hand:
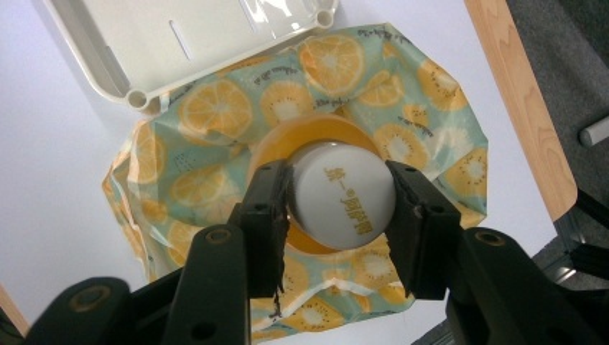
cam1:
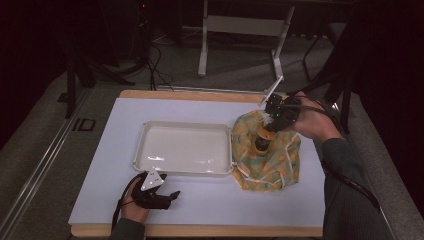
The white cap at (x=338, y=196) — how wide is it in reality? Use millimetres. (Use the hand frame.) It measures about 29 mm.
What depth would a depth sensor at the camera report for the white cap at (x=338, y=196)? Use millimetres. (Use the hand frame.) About 89 mm from the camera.
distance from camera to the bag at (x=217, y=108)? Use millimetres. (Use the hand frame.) Depth: 203 mm.
